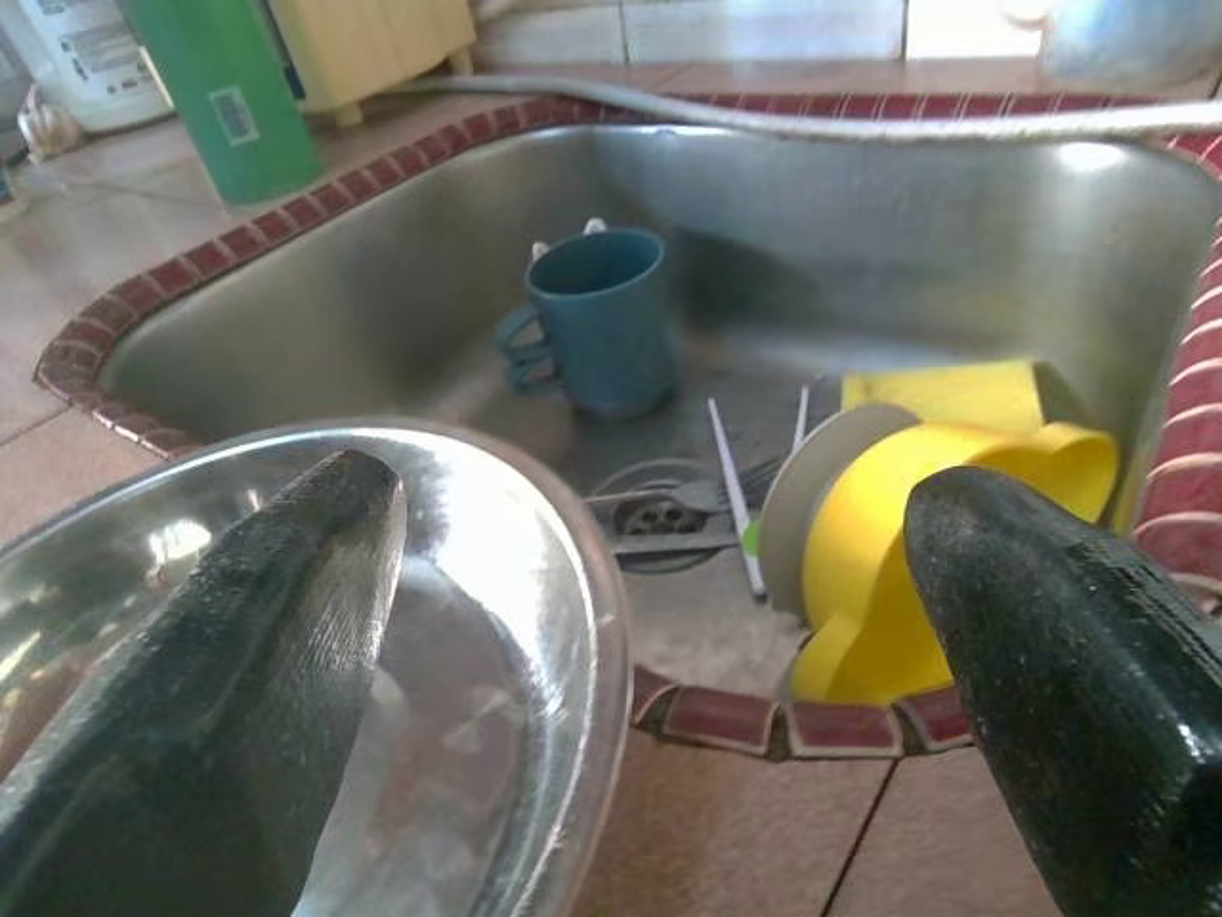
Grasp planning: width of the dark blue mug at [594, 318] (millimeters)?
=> 101 mm
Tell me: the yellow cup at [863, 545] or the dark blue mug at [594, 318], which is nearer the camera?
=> The yellow cup
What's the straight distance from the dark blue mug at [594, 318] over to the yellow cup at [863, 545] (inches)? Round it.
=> 9 in
